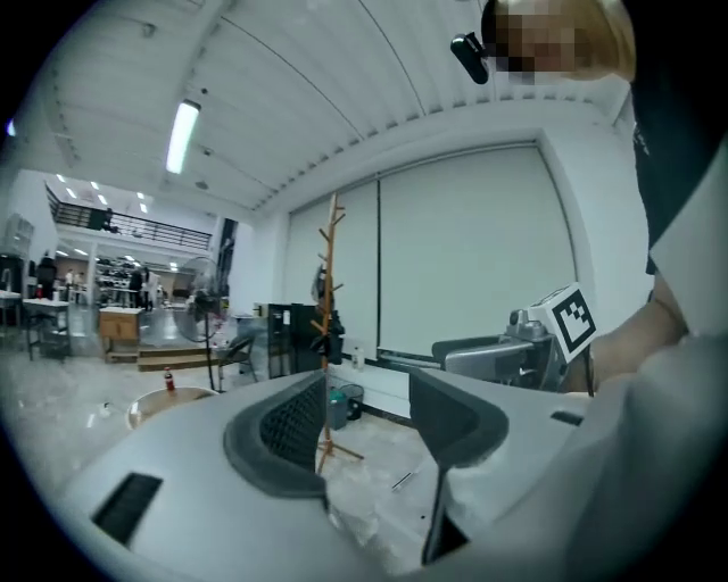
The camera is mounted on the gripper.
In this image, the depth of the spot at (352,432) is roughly 3.8 ft.
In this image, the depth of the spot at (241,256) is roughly 10.9 ft.
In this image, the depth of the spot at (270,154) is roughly 5.5 ft.
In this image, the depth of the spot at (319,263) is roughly 7.2 ft.
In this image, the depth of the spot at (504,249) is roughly 3.7 ft.
